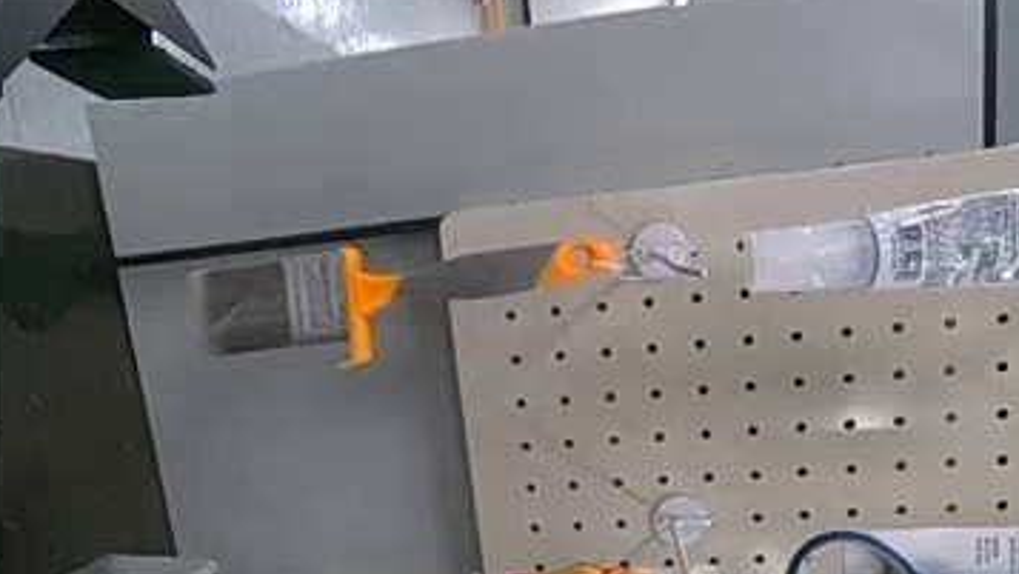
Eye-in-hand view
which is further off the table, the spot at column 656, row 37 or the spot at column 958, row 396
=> The spot at column 958, row 396.
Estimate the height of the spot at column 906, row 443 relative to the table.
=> 2.6 centimeters.
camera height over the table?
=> 41.7 centimeters.
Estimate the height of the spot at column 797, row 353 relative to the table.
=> 2.8 centimeters.
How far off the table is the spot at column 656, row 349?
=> 2.7 centimeters.
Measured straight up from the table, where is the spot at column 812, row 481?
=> 2.7 centimeters.
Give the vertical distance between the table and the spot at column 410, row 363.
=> 0.0 centimeters.
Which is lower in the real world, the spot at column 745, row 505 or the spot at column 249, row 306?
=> The spot at column 745, row 505.
